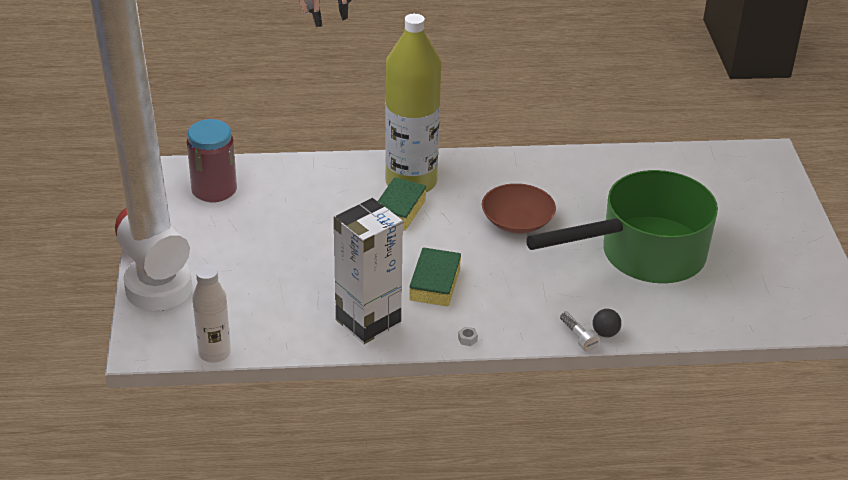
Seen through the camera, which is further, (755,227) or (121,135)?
(755,227)

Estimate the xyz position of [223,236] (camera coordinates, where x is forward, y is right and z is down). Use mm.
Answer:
(2259, -320, -6)

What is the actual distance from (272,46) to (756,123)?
1.481 m

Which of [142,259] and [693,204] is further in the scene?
[693,204]

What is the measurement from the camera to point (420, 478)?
119.64 inches

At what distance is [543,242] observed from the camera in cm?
208.2

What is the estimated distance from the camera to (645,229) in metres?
2.291

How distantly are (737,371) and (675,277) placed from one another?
1202 millimetres

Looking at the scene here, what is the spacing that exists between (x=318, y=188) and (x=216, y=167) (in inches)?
7.17

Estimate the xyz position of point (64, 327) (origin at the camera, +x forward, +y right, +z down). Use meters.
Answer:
(3.377, -0.858, 0.209)

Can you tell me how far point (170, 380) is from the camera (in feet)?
6.668

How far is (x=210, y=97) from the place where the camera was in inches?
163.34

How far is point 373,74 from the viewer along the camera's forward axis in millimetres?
4265

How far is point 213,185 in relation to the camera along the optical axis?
7.536 ft

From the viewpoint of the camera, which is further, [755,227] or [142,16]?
[142,16]

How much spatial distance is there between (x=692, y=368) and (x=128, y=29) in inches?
74.34

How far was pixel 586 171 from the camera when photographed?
2416mm
